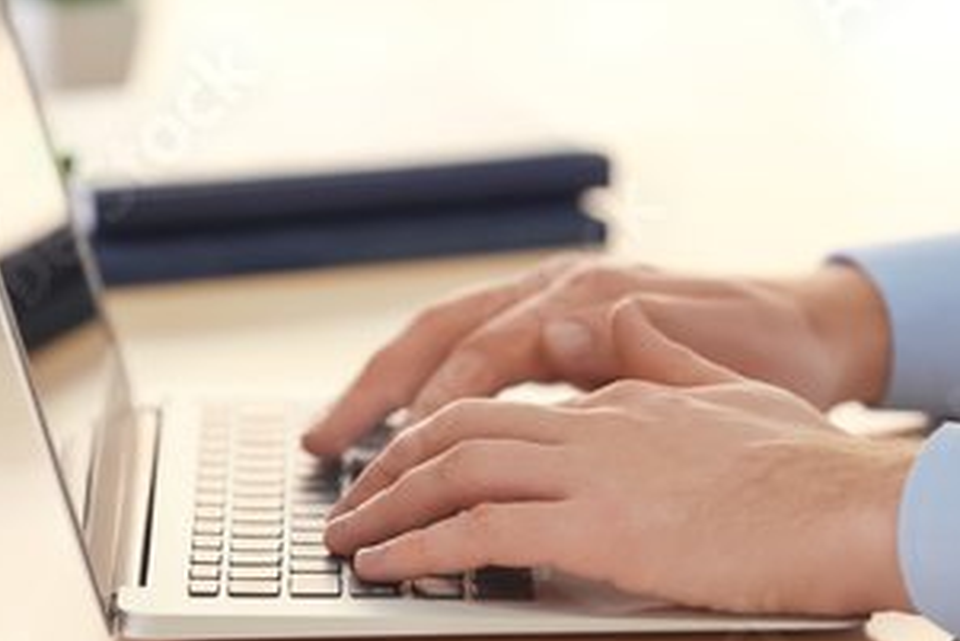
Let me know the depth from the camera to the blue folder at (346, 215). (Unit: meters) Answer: About 1.279 meters.
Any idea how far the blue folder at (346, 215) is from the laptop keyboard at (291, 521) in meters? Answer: About 0.302 meters.
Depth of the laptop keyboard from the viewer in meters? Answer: About 0.997 meters.
